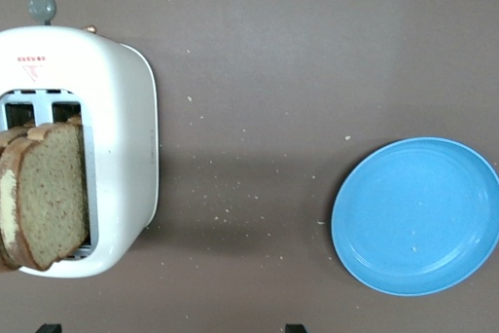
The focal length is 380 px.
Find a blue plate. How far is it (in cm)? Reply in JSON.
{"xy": [419, 213], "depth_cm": 46.1}
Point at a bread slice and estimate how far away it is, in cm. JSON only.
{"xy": [41, 189], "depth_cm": 27.4}
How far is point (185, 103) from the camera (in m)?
0.459
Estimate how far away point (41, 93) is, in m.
0.310
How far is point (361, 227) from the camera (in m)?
0.469
